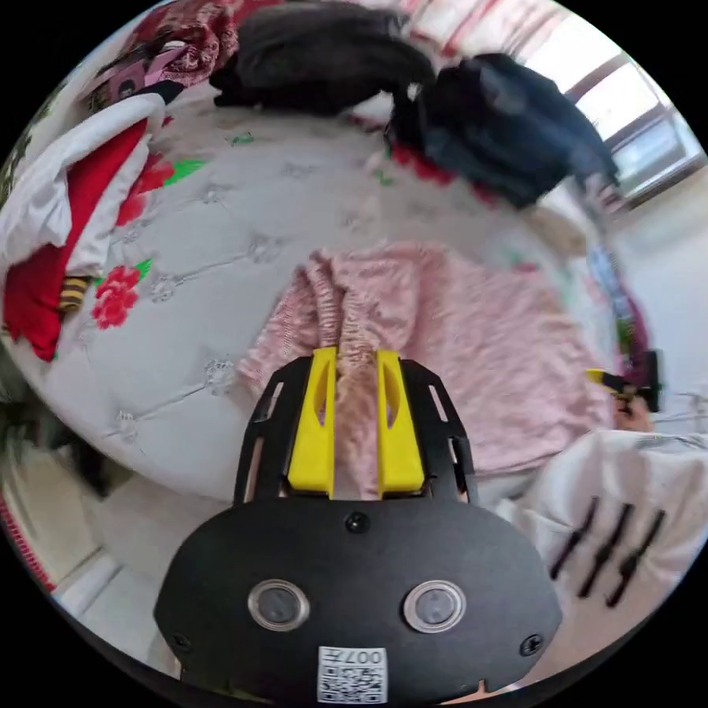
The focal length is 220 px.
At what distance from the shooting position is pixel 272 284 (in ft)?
0.792

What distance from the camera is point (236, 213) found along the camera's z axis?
244 mm

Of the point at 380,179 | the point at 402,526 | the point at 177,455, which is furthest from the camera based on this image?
the point at 380,179

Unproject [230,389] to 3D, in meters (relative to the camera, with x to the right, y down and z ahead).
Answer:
(-0.124, 0.035, 0.203)

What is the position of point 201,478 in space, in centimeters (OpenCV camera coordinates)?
(-16.0, 13.0, 17.9)

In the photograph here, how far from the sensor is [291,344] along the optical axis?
0.715 ft

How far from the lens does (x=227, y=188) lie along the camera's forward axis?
0.806ft

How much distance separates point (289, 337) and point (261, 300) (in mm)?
60

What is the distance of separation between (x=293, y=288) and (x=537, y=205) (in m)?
0.717

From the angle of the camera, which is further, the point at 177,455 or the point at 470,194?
the point at 470,194

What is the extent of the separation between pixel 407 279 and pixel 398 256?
0.111 feet

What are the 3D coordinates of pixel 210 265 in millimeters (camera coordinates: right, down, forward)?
(-174, -105, 224)

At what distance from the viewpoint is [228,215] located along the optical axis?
24.0cm

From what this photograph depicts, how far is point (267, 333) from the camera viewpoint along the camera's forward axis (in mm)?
215

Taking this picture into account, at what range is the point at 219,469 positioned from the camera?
0.185m

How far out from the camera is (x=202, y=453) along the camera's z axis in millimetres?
182

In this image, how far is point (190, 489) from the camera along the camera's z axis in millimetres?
178

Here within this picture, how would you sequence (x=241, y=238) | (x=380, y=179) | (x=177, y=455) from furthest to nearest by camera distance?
(x=380, y=179)
(x=241, y=238)
(x=177, y=455)

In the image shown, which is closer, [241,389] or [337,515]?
[337,515]

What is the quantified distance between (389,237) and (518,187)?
0.492 m

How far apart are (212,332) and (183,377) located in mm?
57

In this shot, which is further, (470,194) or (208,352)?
(470,194)

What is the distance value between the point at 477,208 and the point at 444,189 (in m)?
0.097
